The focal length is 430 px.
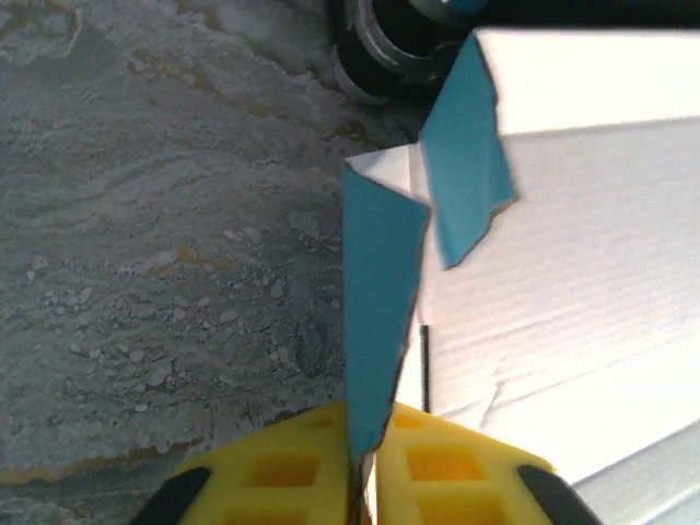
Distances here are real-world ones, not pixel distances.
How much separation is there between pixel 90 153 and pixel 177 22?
1.76 inches

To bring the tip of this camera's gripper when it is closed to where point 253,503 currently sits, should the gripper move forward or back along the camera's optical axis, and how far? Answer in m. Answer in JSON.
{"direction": "back", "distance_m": 0.035}

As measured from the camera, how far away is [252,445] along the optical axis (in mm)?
71

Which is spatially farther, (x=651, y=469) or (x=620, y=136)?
(x=651, y=469)

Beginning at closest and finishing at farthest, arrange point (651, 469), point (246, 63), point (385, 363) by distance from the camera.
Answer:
point (385, 363), point (246, 63), point (651, 469)

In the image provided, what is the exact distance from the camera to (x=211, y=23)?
4.84 inches

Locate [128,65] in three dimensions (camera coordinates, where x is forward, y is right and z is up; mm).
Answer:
(114, -61, 53)

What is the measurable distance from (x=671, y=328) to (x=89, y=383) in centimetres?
20.9

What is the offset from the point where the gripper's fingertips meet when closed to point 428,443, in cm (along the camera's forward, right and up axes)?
(-2.3, 1.1, 0.5)

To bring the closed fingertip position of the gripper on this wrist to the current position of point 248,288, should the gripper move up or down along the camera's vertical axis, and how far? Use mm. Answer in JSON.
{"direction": "up", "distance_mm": 28}

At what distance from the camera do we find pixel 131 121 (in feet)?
0.37

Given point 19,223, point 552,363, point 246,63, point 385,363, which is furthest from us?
point 552,363

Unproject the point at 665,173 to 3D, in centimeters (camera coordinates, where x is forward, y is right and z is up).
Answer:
(16.5, 12.0, 3.5)

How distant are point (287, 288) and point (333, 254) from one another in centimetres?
1.7

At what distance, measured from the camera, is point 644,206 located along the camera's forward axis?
16.2cm

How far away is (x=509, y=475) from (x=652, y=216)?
14.9 centimetres

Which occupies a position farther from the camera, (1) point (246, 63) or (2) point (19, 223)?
(1) point (246, 63)

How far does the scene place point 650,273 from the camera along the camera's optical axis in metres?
0.17

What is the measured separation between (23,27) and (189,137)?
4.5 centimetres

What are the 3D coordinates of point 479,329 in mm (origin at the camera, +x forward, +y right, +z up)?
(135, 39, -21)

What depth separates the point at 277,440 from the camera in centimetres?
7.2

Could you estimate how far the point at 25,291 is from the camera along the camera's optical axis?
0.336 feet

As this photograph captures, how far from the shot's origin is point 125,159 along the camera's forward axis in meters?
0.11

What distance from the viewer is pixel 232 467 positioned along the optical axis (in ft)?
0.21

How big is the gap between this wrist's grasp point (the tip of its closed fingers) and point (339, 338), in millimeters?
41

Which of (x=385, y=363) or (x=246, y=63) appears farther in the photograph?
(x=246, y=63)
